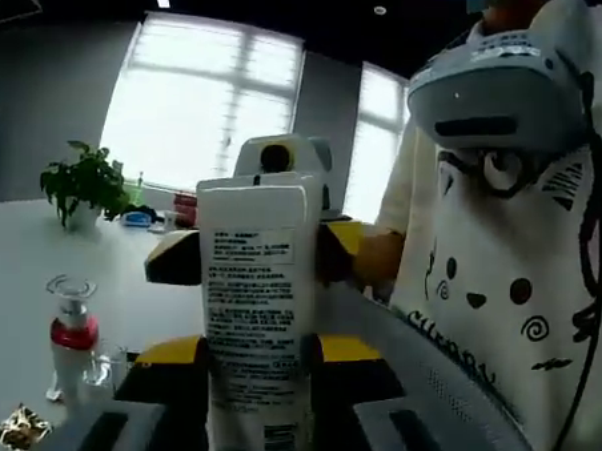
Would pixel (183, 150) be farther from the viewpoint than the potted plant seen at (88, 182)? Yes
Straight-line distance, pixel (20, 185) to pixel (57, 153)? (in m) Approximately 0.56 meters
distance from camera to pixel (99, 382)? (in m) Approximately 0.13 meters
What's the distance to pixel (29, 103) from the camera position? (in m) Approximately 1.57 meters
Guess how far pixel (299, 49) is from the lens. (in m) Approximately 2.49 meters
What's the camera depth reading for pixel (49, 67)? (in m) Approximately 1.60 meters
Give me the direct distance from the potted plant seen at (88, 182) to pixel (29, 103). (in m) Approximately 2.29 meters
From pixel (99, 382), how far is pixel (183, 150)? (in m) Approximately 2.51 meters
